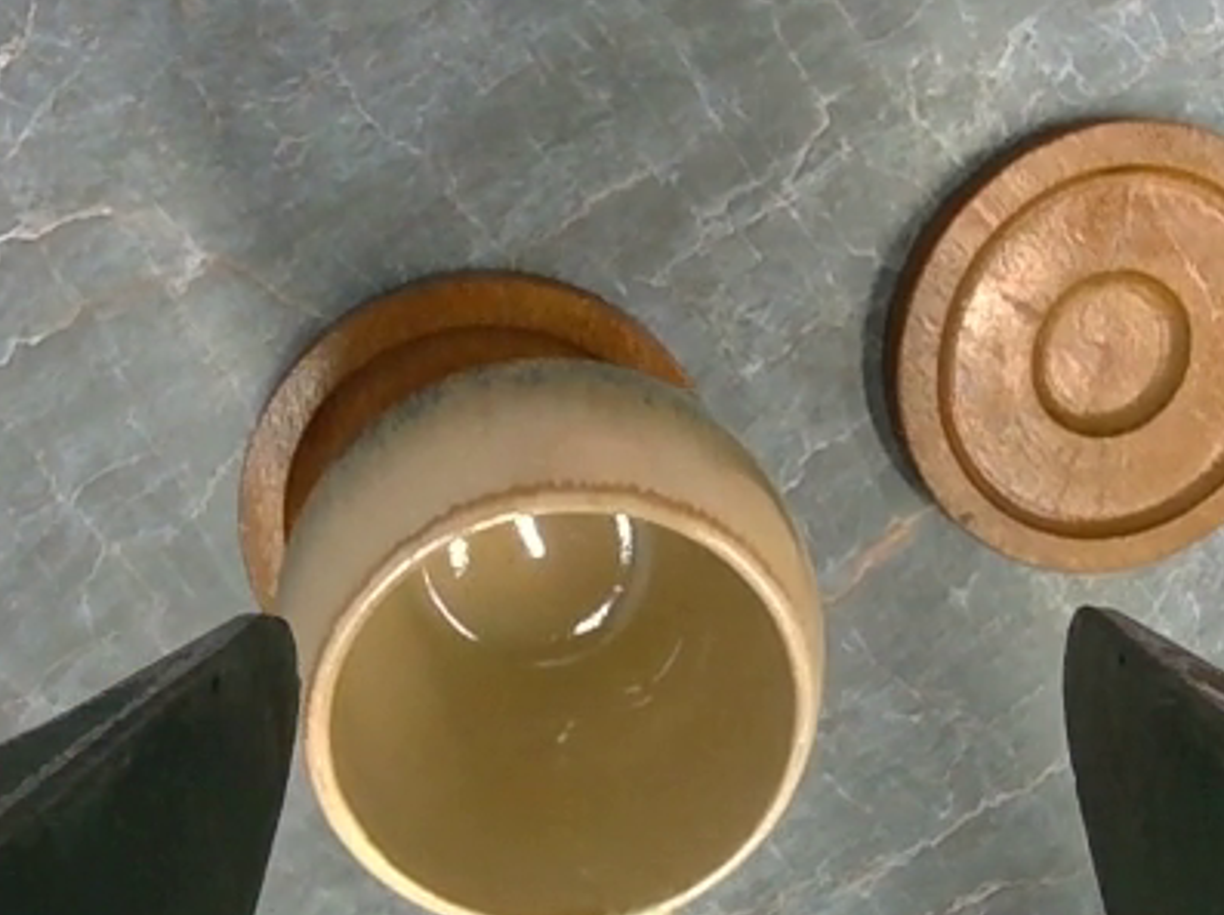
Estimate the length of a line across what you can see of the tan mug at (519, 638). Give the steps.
Real size ≈ 10.2 cm
Opposite edges: (376, 875), (676, 379)
Size in pixels = √((676 - 376)² + (875 - 379)²) = 580 px
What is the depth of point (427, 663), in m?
0.281
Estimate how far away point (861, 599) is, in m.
0.334
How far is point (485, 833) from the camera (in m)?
0.245
